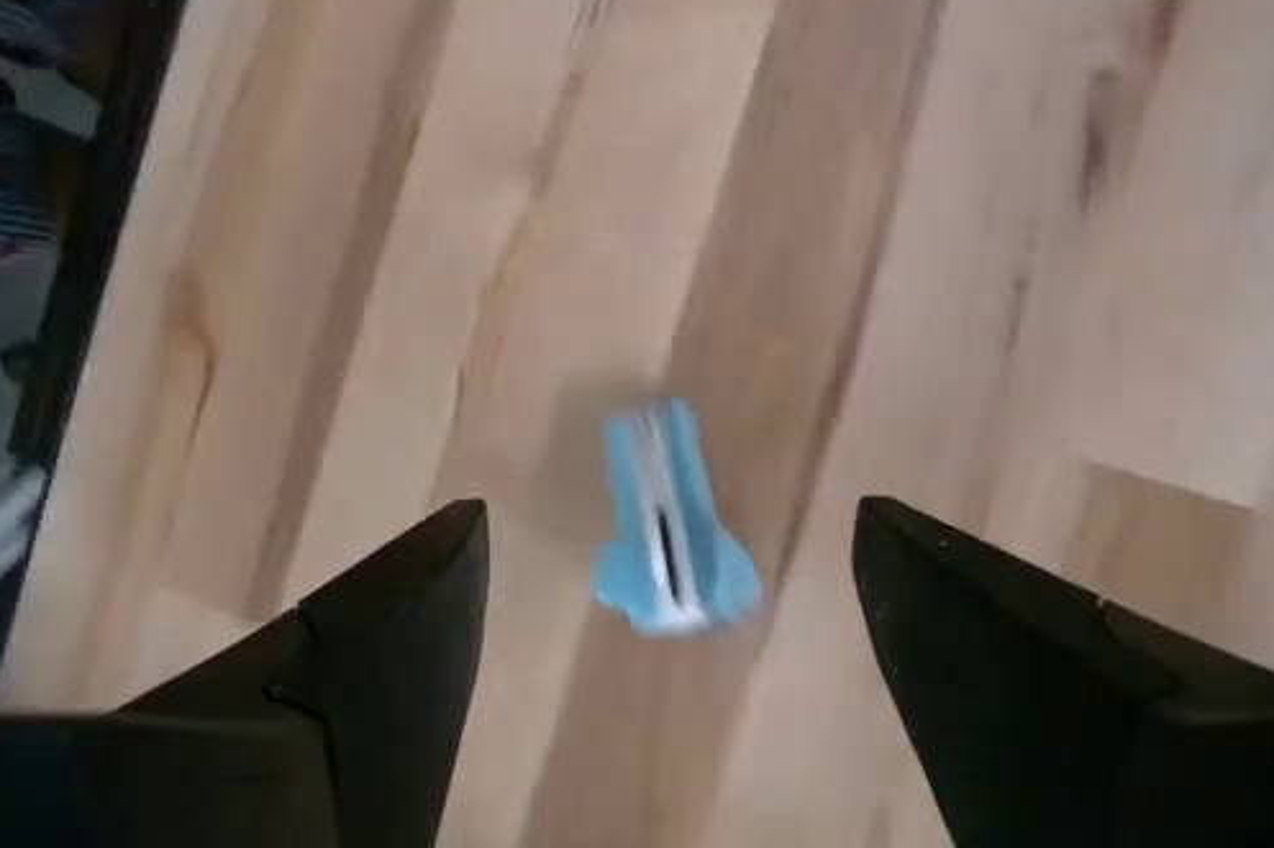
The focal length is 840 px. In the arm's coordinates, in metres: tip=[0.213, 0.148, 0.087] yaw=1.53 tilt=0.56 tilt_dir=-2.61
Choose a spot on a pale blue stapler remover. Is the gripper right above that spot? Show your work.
Pale blue stapler remover: pixel (667, 529)
Going straight down, the gripper lands at: (783, 500)
Offset right in the picture: about -0.026 m
Offset up in the picture: about -0.006 m
Picture right, in the arm's axes = (cos(yaw), sin(yaw)) = (cos(1.53), sin(1.53)) = (0.041, 0.999)
Picture up, in the arm's axes = (-sin(yaw), cos(yaw)) = (-0.999, 0.041)
Move = offset right * picture right + offset up * picture up = -0.026 * (0.041, 0.999) + (-0.006) * (-0.999, 0.041) = (0.005, -0.026) m
Target = tip + move = (0.213, 0.148) + (0.005, -0.026) = (0.218, 0.122) m
Length of the move = sqrt(0.005^2 + (-0.026)^2) = 0.026 m
Lined up (within 0.02 m)? 0.026 >= 0.02, so no
